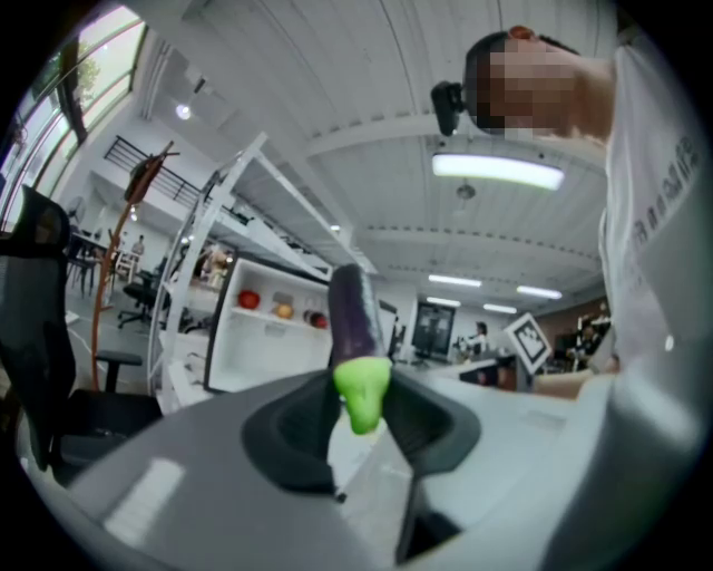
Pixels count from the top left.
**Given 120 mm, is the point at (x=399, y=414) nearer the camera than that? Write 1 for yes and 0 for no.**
1

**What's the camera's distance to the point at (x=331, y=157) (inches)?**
68.7 in

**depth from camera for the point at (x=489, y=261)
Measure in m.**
2.962 m

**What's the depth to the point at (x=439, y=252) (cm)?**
325.1 cm

